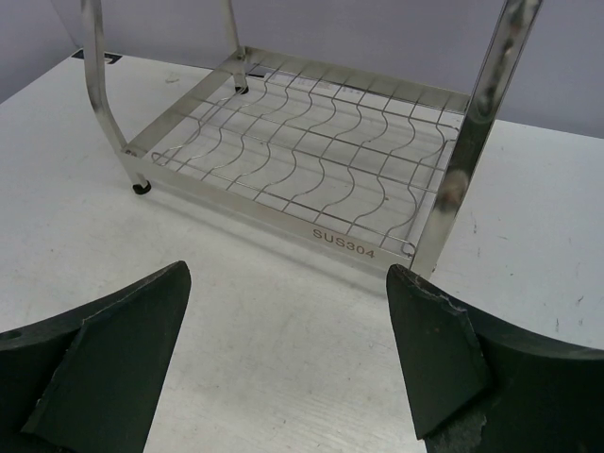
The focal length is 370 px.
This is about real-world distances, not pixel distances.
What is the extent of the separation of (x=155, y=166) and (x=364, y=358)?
32.0 centimetres

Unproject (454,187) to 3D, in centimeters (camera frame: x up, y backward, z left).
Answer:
(3.3, -27.3, -11.3)

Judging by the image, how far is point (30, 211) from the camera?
0.496 meters

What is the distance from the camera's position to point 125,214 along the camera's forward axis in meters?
0.484

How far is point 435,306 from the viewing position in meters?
0.098

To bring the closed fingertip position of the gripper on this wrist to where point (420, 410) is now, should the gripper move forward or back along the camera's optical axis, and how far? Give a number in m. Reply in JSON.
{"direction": "back", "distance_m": 0.041}

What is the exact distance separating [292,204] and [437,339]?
0.391 m

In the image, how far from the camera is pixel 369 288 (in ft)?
1.317

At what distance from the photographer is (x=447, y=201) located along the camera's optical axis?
28.1 centimetres

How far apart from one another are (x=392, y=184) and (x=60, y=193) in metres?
0.459

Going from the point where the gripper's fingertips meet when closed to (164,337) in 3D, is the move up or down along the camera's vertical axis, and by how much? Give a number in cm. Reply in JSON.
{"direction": "down", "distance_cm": 1.9}

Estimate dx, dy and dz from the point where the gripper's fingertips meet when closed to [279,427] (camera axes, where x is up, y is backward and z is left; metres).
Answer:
(-0.155, -0.173, 0.013)

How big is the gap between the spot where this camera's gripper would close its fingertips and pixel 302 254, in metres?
0.284

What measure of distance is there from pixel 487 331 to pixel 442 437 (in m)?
0.033

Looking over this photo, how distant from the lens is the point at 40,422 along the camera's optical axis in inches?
2.66

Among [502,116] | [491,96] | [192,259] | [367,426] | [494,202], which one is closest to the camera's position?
[491,96]

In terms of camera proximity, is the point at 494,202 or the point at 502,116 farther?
the point at 502,116

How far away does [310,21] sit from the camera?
0.579m

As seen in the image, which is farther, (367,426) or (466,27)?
(466,27)

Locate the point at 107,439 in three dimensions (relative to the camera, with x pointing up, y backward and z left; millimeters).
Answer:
(-51, -89, 48)

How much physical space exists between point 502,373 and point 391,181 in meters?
0.447

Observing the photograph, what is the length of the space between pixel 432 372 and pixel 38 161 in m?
0.652

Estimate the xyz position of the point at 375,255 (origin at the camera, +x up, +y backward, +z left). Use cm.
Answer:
(-2.2, -35.3, -6.9)

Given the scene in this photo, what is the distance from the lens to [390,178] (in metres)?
0.495

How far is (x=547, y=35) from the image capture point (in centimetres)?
47.0

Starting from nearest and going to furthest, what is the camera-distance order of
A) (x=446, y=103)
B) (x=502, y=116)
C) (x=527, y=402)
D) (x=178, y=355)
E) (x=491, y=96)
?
(x=527, y=402) → (x=491, y=96) → (x=178, y=355) → (x=446, y=103) → (x=502, y=116)

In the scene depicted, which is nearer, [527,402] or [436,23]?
[527,402]
